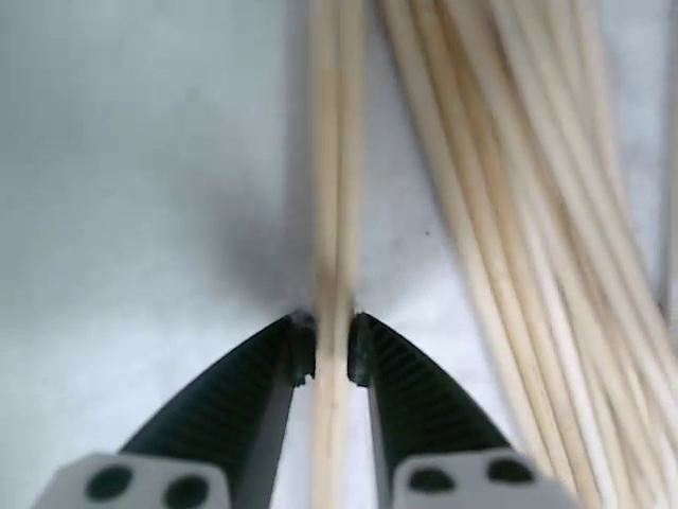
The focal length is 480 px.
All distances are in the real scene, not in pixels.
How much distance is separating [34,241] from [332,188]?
3.36 inches

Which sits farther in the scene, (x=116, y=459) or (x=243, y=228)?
(x=243, y=228)

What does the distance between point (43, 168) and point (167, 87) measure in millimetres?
40

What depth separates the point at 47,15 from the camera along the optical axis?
0.122 meters

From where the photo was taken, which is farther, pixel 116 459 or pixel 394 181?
pixel 394 181

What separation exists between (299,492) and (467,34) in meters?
0.152

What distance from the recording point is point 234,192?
0.469ft

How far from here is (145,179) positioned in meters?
0.137

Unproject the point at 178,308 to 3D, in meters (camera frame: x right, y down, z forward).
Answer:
(-0.048, 0.019, 0.149)

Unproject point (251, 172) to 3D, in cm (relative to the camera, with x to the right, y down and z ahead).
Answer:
(-2.4, -2.2, 14.2)

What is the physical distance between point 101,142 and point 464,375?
0.430ft

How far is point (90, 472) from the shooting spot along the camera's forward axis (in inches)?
2.90

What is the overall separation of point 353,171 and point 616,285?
0.082 m

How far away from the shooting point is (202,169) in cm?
13.9

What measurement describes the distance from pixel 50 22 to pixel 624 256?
0.547 feet

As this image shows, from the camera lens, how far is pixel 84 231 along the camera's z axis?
0.452 feet

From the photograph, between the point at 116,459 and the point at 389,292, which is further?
the point at 389,292

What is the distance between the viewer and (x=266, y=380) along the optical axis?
0.346ft

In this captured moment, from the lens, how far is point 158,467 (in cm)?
7.5

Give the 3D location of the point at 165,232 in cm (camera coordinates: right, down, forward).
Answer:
(-4.9, -0.4, 14.2)

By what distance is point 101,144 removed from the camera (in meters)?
0.133
